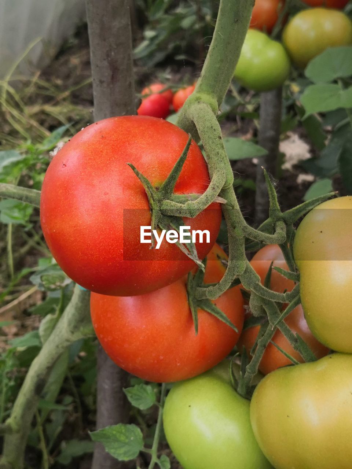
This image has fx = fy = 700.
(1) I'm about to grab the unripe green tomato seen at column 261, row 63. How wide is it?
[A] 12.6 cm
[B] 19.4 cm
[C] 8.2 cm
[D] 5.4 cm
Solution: D
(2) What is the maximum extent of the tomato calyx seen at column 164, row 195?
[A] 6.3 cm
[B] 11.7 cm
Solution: A
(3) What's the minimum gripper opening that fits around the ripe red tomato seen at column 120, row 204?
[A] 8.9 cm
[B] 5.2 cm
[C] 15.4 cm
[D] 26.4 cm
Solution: A
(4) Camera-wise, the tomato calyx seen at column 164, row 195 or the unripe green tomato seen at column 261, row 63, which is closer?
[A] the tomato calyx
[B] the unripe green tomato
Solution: A
